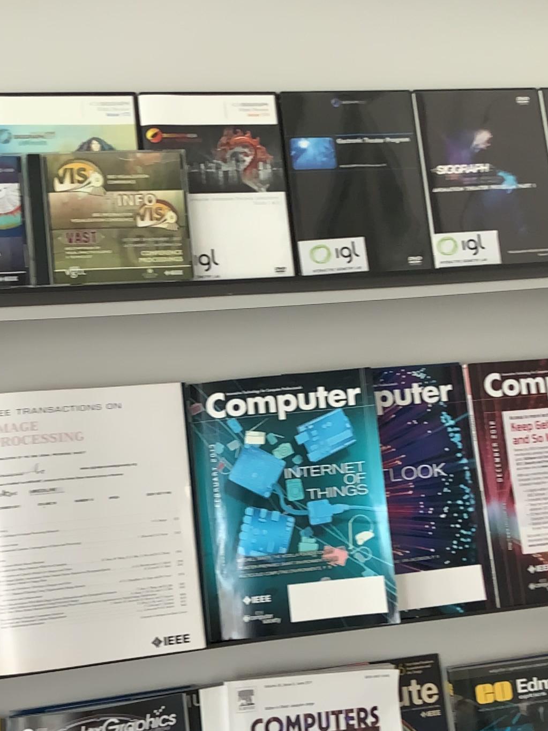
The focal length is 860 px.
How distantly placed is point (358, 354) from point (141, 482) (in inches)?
11.3

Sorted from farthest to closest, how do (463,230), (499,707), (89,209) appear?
(499,707) → (463,230) → (89,209)

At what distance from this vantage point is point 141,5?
0.86 metres

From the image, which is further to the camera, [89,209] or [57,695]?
[57,695]

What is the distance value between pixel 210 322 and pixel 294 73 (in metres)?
0.27

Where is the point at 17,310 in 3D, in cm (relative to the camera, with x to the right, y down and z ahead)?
(-24, -5, 81)

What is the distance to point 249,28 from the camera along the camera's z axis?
0.88 metres

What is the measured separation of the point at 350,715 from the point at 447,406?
1.27 feet

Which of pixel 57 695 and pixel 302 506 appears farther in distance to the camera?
pixel 57 695

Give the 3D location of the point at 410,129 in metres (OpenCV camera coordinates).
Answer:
(0.14, -0.24, 0.87)

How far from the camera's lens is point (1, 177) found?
78 cm

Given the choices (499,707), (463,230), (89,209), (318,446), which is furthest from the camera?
(499,707)

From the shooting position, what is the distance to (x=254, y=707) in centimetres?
99

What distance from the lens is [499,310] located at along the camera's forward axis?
1020mm

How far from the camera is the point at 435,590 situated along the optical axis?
92 centimetres

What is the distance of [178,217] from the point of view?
2.63 feet

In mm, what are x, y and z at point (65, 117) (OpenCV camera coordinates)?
(-194, -230, 807)

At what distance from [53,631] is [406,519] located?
388 millimetres

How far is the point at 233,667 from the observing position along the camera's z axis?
3.27 ft

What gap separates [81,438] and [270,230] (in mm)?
286

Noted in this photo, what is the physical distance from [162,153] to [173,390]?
0.25 metres

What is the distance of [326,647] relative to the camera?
1.03 meters

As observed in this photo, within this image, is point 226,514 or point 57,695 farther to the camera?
point 57,695
